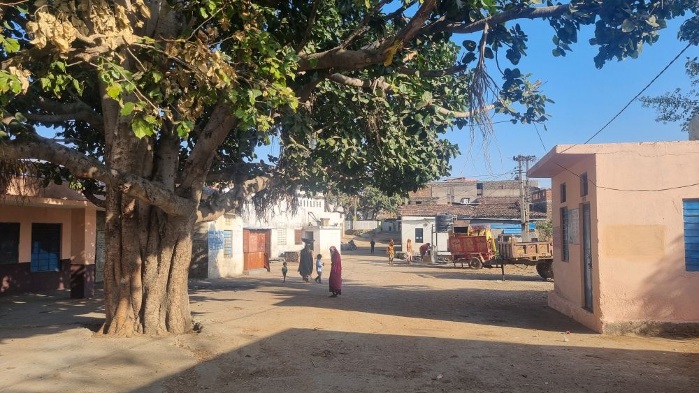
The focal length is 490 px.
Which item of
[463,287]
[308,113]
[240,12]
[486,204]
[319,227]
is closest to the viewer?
[240,12]

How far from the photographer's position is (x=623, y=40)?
23.0ft

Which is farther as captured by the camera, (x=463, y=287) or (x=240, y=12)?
(x=463, y=287)

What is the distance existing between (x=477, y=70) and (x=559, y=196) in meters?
7.04

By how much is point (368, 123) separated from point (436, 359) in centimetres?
480

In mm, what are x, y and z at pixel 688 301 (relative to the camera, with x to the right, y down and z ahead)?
(5985, 1865, 8727)

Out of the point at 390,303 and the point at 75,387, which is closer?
the point at 75,387

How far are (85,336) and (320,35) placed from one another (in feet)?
21.4

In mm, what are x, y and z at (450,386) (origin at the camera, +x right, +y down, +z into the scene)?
(1238, 2330, 6051)

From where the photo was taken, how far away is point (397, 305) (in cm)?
1328

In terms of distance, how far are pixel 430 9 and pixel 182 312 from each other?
6.54 meters

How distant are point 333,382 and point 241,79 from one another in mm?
4421

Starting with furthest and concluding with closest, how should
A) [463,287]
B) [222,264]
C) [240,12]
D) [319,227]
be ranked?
[319,227]
[222,264]
[463,287]
[240,12]

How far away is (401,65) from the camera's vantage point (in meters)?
8.02

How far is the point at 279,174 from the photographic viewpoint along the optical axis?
1223 cm

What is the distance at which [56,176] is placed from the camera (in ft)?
35.4

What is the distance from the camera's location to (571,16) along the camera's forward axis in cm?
686

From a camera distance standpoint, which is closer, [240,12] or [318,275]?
[240,12]

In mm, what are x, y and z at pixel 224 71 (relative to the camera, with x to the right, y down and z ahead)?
(-1607, -1611, 6359)

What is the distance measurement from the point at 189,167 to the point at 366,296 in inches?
336

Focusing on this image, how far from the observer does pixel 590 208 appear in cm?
955

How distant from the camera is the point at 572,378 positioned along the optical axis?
6312mm

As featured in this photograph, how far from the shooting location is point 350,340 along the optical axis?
8.69m
